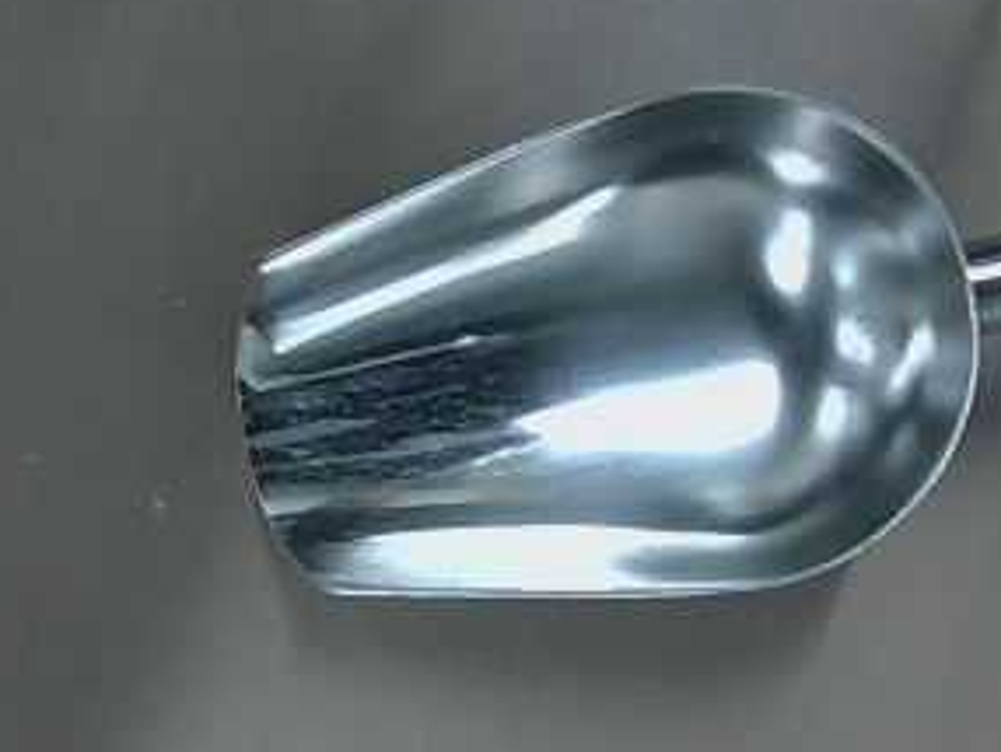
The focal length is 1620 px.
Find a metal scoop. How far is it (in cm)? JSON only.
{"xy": [607, 355], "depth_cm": 32.4}
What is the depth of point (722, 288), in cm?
32.1
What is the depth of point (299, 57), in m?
0.344
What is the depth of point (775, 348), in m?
0.322
